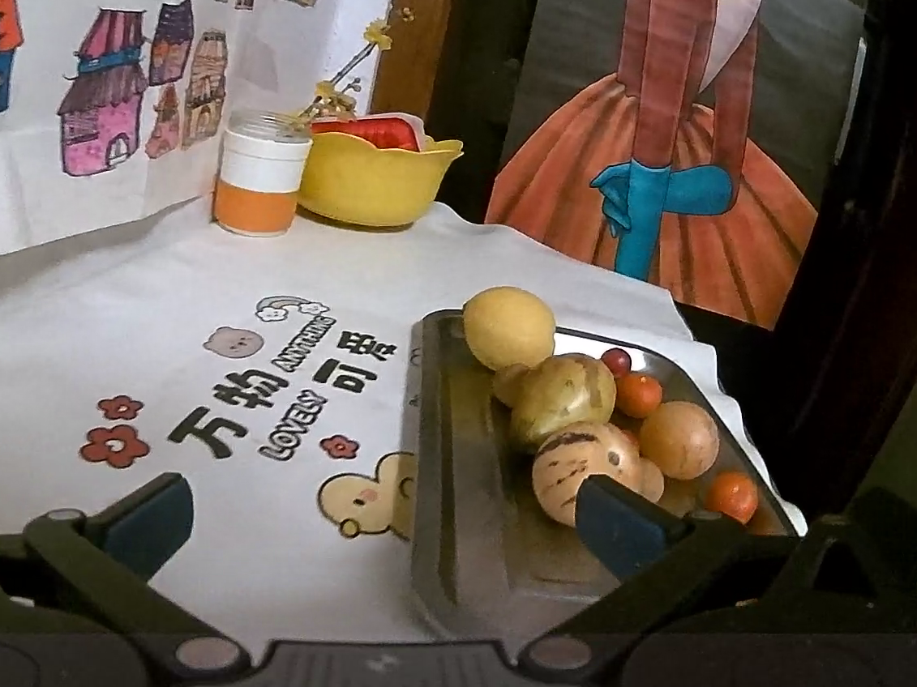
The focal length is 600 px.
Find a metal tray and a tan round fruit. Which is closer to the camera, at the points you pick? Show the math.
Metal tray: at (498, 570), depth ≈ 23.0 cm
Tan round fruit: at (507, 322), depth ≈ 37.4 cm
Depths: 23.0 < 37.4
Closer to the camera: metal tray
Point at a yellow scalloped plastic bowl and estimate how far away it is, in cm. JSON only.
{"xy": [353, 182], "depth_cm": 59.0}
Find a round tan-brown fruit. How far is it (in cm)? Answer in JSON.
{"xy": [678, 435], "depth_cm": 30.2}
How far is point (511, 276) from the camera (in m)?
0.602
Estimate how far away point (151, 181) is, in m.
0.425
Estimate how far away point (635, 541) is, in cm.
10.9
